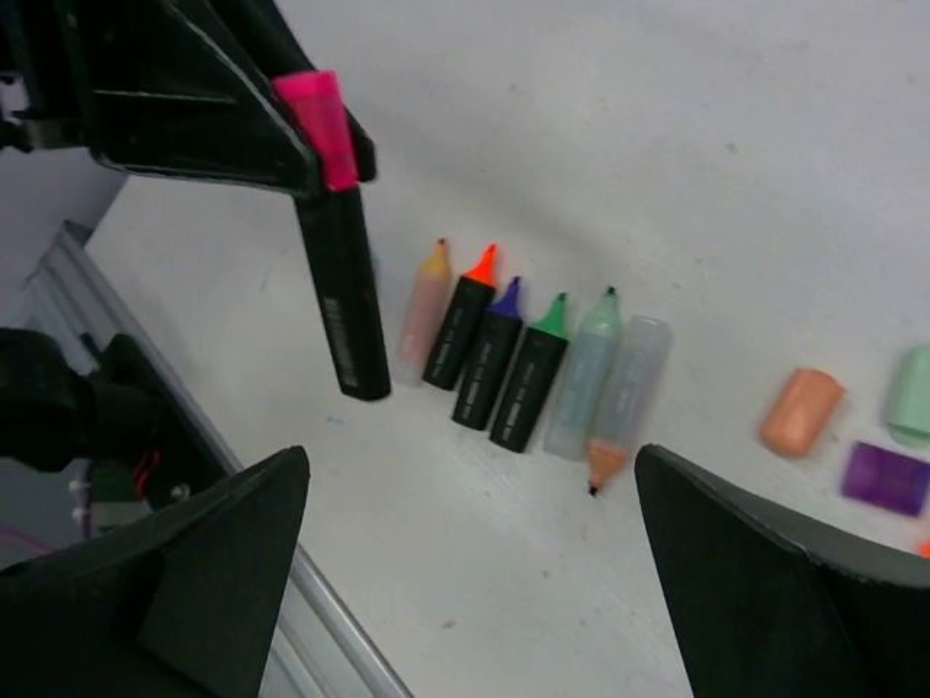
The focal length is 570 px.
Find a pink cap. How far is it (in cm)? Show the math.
Pixel: (311, 90)
Opposite edges: (302, 71), (331, 190)
Size in the image = √((331 - 302)² + (190 - 71)²) = 122 px
Physical size ≈ 3.3 cm
Distance = focal length × physical size / size in the image = 570 × 3.3 / 122 = 15.4 cm
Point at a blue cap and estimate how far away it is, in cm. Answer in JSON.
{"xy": [504, 306], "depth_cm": 35.6}
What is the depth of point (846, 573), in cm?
6.6
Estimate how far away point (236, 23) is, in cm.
17.4
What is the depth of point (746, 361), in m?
0.301
